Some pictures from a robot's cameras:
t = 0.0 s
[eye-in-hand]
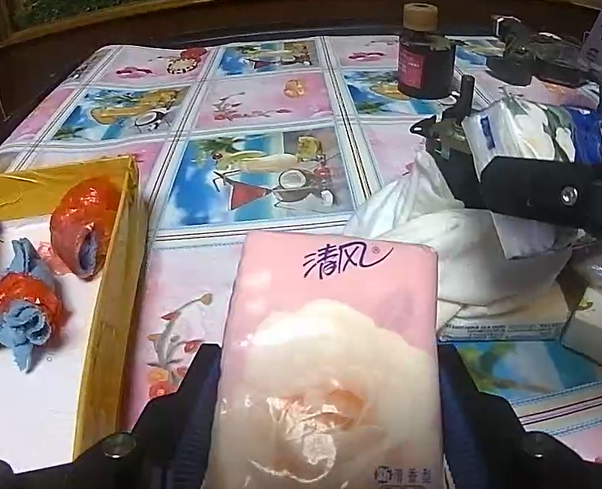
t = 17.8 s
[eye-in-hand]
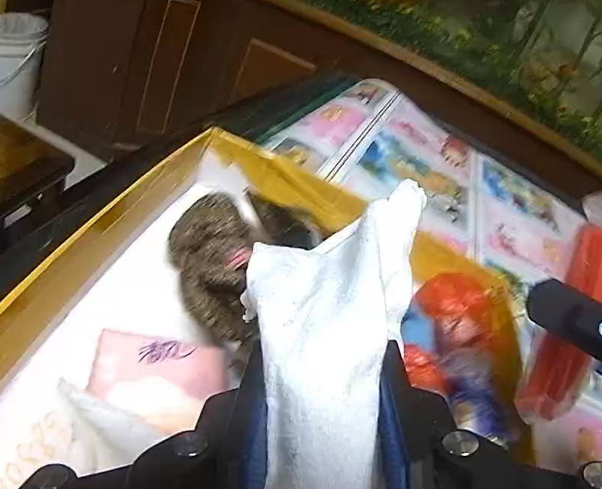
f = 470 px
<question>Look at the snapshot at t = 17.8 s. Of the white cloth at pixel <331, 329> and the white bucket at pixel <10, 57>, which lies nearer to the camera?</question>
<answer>white cloth</answer>
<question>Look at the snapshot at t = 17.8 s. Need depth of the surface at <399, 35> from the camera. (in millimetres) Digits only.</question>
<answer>1284</answer>
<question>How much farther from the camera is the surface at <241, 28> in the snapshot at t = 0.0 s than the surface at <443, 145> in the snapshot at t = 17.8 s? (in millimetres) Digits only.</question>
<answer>605</answer>
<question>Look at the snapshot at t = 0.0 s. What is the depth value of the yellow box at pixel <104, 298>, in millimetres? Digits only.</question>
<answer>197</answer>
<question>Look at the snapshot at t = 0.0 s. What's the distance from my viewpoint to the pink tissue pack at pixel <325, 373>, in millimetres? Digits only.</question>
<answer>105</answer>
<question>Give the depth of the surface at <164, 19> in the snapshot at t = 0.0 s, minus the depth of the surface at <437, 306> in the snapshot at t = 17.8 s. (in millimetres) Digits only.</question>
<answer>922</answer>
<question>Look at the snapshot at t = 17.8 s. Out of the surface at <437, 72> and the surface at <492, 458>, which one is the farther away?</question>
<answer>surface at <437, 72></answer>
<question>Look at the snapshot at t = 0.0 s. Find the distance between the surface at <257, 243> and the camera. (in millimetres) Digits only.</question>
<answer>128</answer>
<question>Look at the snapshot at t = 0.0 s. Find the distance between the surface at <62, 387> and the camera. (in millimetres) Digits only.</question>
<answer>200</answer>
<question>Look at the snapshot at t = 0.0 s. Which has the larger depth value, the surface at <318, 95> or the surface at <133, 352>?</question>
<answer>surface at <318, 95></answer>
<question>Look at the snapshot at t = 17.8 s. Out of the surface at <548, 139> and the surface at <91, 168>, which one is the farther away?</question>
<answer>surface at <91, 168></answer>
